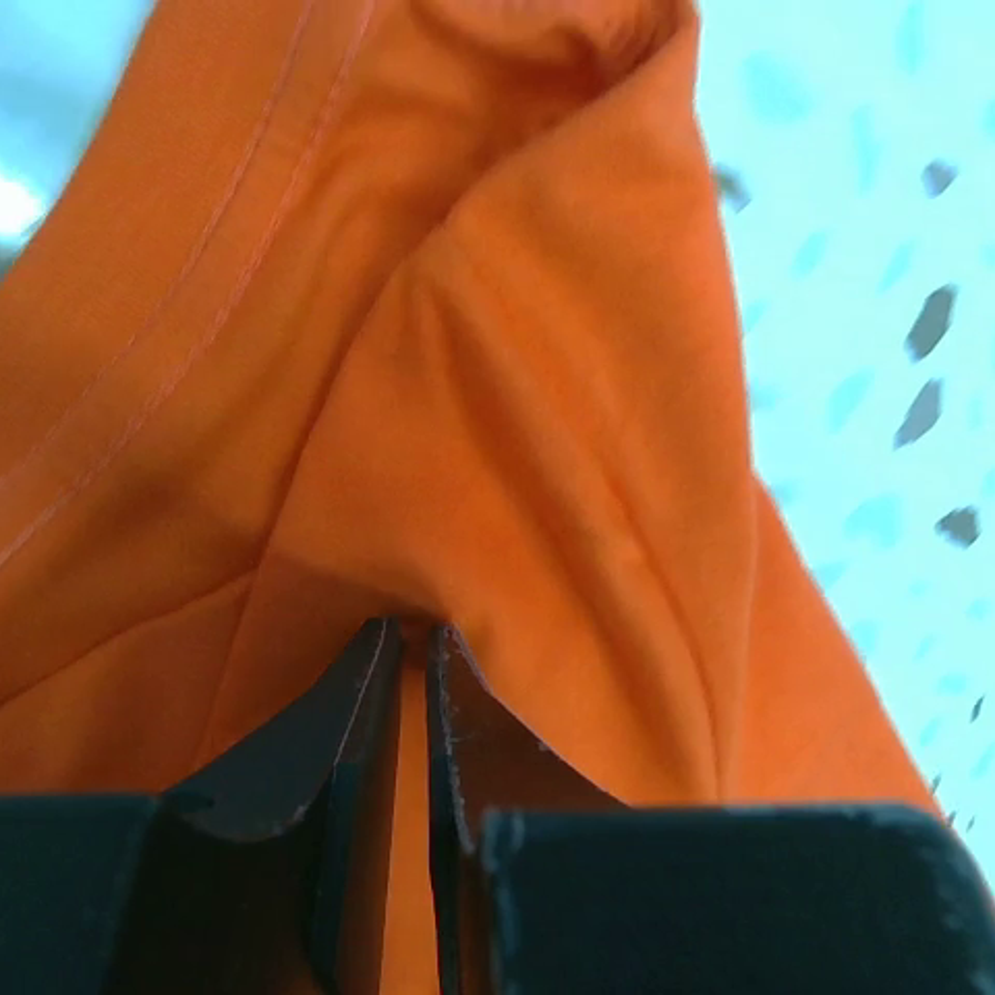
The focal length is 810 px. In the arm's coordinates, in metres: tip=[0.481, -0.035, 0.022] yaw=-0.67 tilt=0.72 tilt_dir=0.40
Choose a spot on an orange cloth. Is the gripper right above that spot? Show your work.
Orange cloth: pixel (363, 332)
Where the gripper would land: (398, 623)
Gap right in the picture ~ -0.002 m
Gap up in the picture ~ 0.054 m
Picture right, in the arm's axes = (cos(yaw), sin(yaw)) = (cos(-0.67), sin(-0.67)) = (0.784, -0.621)
Picture up, in the arm's axes = (-sin(yaw), cos(yaw)) = (0.621, 0.784)
Move = gap right * picture right + gap up * picture up = -0.002 * (0.784, -0.621) + 0.054 * (0.621, 0.784) = (0.032, 0.044) m
Target = tip + move = (0.481, -0.035) + (0.032, 0.044) = (0.513, 0.009) m
Distance to move = sqrt(0.032**2 + 0.044**2) = 0.054 m
Lined up (within 0.02 m)? 0.054 >= 0.02, so no
